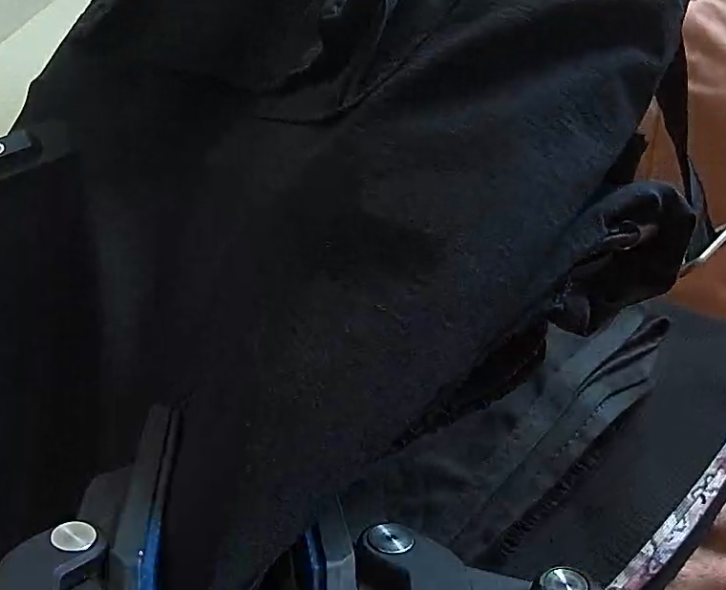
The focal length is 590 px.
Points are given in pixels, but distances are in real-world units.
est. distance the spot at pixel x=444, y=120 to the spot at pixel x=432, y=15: 26 mm
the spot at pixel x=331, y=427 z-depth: 82 mm
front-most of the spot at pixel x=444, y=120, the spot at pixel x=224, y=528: the spot at pixel x=224, y=528
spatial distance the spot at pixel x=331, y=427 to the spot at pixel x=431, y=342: 19 mm
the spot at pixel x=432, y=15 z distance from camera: 107 mm
